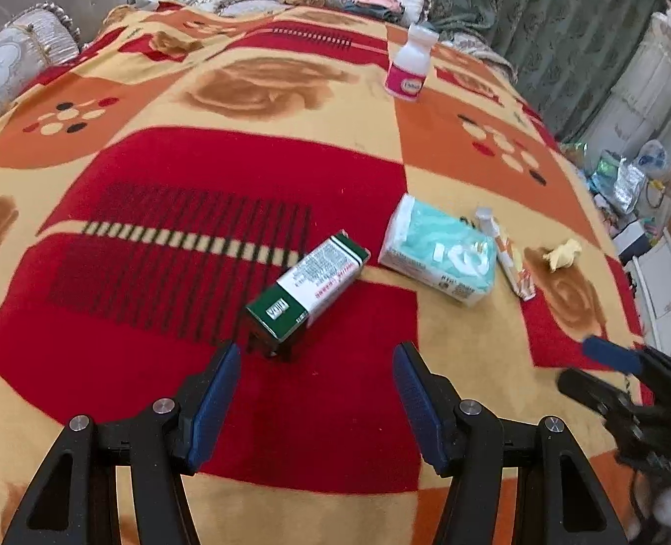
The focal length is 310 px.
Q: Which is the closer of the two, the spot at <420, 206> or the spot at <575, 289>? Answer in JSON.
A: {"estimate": "spot at <420, 206>"}
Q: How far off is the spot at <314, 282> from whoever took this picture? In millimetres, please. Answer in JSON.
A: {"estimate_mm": 155}
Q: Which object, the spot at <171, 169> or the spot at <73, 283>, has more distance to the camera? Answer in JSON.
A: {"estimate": "spot at <171, 169>"}
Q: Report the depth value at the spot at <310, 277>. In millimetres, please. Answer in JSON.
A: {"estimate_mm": 156}
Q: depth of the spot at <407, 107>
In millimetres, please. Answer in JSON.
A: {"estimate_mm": 336}
